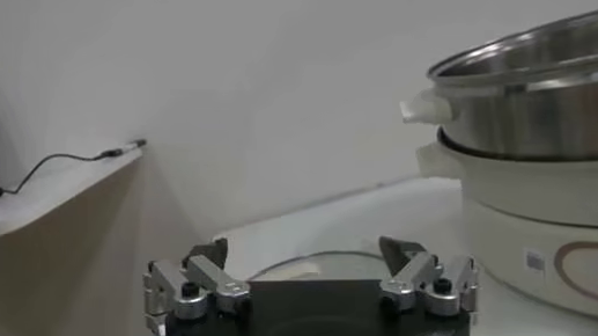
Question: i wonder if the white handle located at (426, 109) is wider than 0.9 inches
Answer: yep

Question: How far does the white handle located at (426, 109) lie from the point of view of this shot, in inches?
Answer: about 14.5 inches

